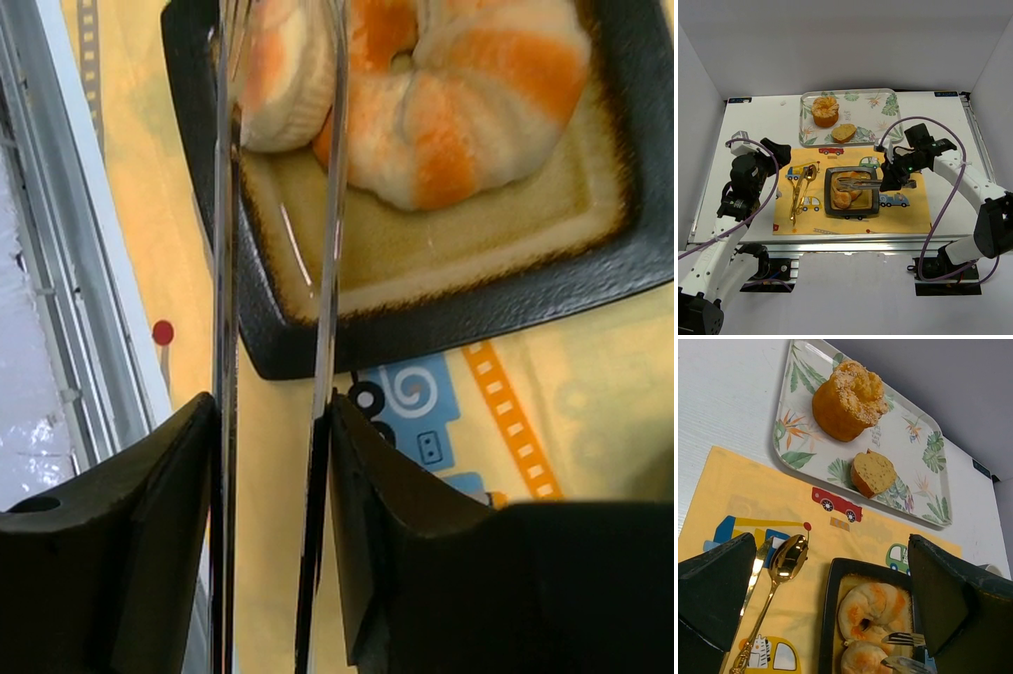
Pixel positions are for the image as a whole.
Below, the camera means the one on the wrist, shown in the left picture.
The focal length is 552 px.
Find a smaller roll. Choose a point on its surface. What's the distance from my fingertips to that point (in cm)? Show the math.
Where the fingertips would meet: pixel (271, 407), depth ≈ 14.9 cm
Smaller roll: pixel (278, 84), depth ≈ 21.1 cm
Ahead = object depth - fingertip depth = 21.1 - 14.9 = 6.2 cm
Right of the fingertips ≈ 0.0 cm
Down from the fingertips ≈ -11.7 cm
Total distance = √(ahead² + right² + down²) = √(6.2² + 0.0² + (-11.7)²) = 13.2 cm
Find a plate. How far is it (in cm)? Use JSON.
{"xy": [478, 303], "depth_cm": 23.0}
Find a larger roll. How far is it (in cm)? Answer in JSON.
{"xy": [464, 77], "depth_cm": 19.5}
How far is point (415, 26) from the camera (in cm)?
23.1
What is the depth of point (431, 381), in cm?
25.7
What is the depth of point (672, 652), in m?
0.029
